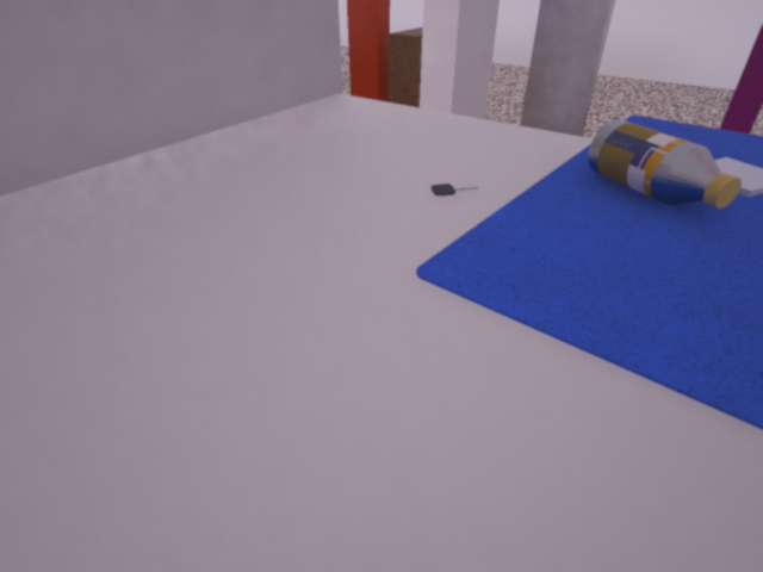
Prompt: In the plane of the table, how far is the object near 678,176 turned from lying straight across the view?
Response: 66°

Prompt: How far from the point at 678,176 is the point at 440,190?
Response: 23 centimeters

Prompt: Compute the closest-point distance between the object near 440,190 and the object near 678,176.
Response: 13 centimeters

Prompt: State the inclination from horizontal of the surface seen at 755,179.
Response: 0°

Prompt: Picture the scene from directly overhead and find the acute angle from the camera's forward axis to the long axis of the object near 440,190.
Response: 80°

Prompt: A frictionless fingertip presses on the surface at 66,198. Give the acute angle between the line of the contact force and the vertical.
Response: 0°

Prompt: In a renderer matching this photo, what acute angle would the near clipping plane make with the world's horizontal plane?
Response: 55°

